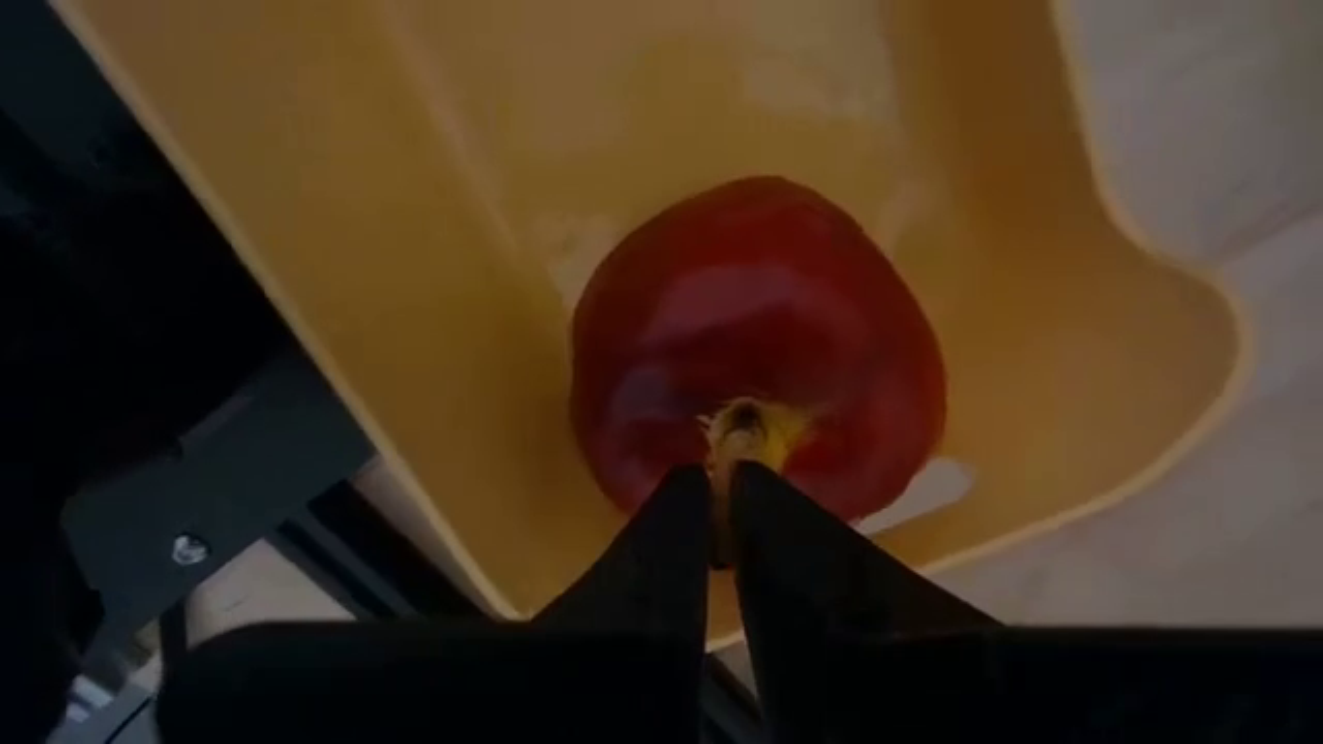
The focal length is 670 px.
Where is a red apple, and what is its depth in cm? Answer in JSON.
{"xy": [755, 342], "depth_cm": 11.1}
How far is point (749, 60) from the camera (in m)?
0.170
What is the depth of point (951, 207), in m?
0.181
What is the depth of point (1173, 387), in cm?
12.0
